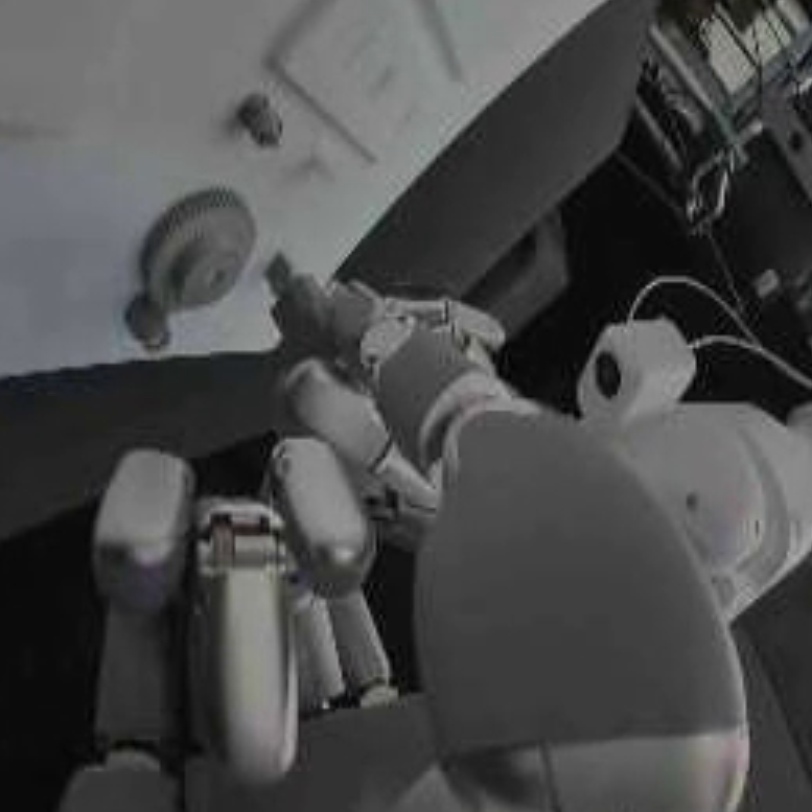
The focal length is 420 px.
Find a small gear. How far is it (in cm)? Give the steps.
Pixel: (214, 239)
Edges: (161, 322), (227, 190)
Apparent size = √((227 − 161)² + (322 − 190)²) = 148 px
True size ≈ 6.5 cm
Distance = focal length × true size / apparent size = 420 × 6.5 / 148 = 18.4 cm
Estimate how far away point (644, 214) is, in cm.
244.3
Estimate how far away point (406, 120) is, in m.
0.214
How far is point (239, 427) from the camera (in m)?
0.467
